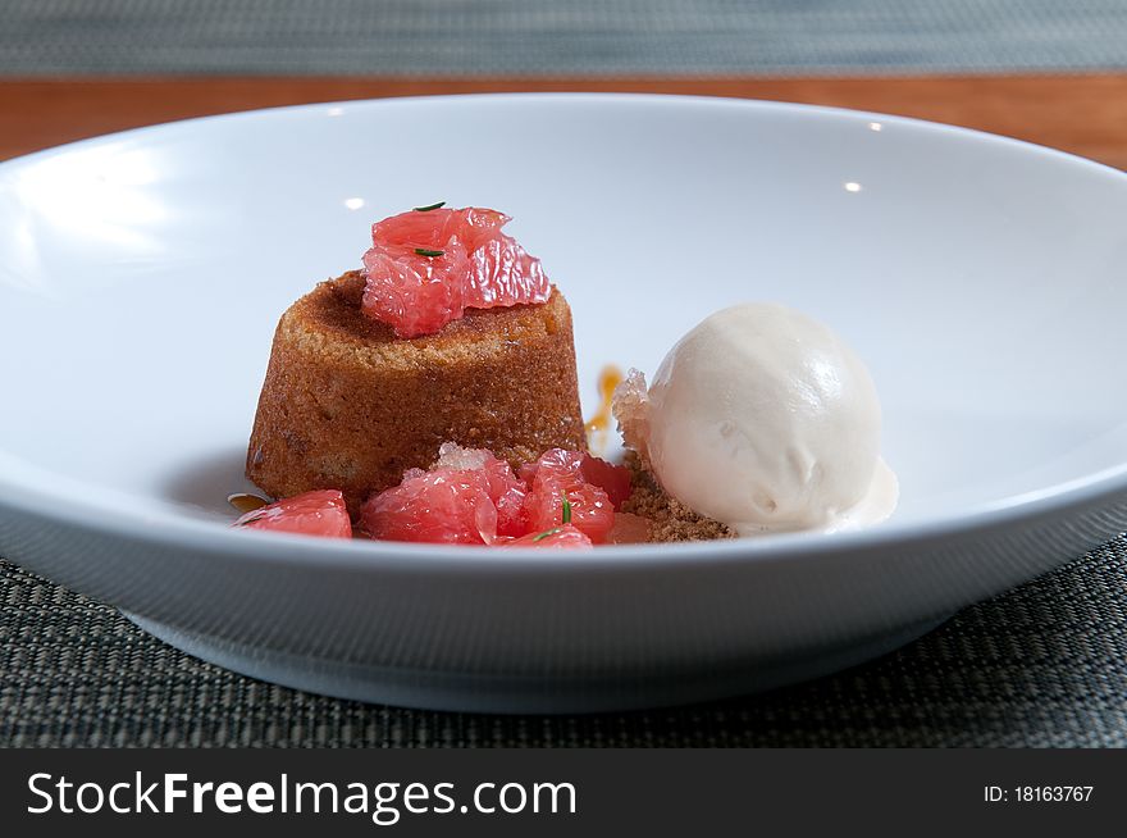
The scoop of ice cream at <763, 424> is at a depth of 393 millimeters.
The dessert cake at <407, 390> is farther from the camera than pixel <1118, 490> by 75 millimeters.
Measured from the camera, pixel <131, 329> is 456 millimeters away.
